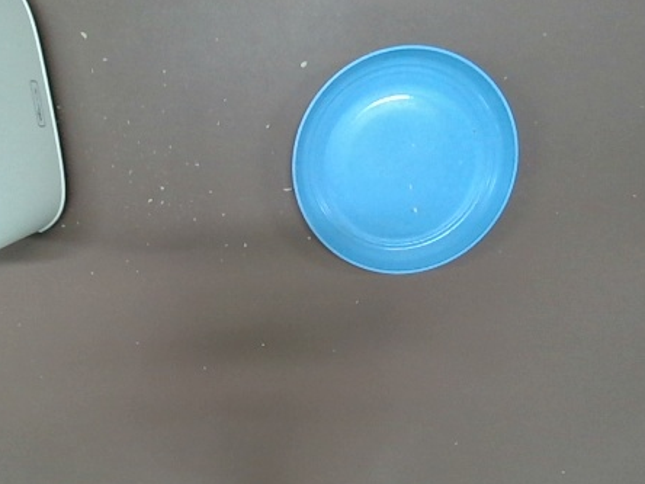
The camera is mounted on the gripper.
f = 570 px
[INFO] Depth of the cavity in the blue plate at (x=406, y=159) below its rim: 17 mm
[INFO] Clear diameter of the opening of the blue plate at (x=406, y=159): 188 mm
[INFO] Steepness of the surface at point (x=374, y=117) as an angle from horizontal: 2 deg
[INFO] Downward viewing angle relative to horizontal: 76 deg
